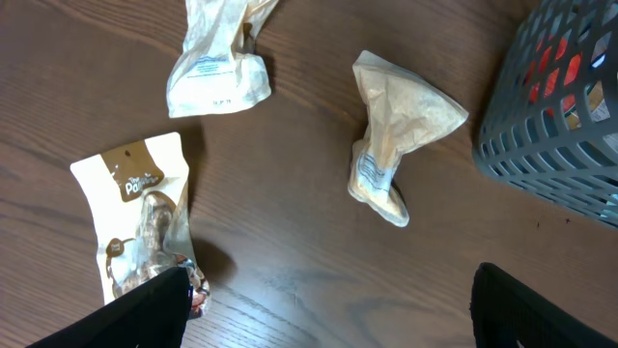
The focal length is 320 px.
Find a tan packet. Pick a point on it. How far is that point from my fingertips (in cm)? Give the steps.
Where the fingertips would meet: at (308, 285), depth ≈ 9.5 cm
Tan packet: at (415, 114), depth ≈ 37.2 cm
Ahead = object depth - fingertip depth = 37.2 - 9.5 = 27.7 cm
Right of the fingertips ≈ 12.5 cm
Down from the fingertips ≈ -10.5 cm
Total distance = √(ahead² + right² + down²) = √(27.7² + 12.5² + (-10.5)²) = 32.2 cm
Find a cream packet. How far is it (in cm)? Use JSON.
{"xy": [217, 82], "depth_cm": 36.2}
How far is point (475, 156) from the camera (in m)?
0.397
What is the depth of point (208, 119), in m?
0.406
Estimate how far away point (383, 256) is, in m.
0.386
